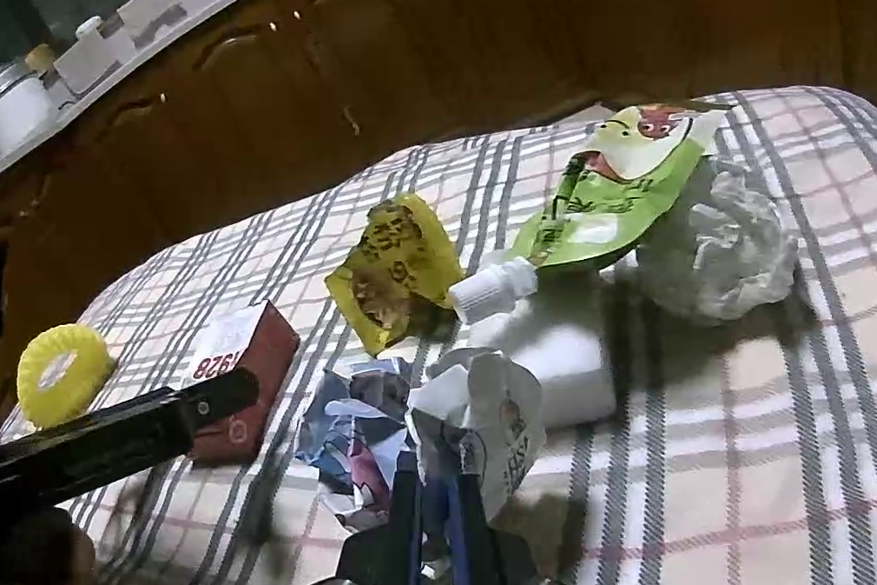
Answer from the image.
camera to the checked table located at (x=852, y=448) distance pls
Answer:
~12.5 cm
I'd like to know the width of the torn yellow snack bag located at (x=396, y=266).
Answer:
~6.5 cm
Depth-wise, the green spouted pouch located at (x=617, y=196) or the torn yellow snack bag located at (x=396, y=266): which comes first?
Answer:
the green spouted pouch
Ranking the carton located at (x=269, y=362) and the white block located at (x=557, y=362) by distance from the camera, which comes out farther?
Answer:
the carton
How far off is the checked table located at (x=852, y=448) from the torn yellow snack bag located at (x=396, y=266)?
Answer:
~20.0 cm
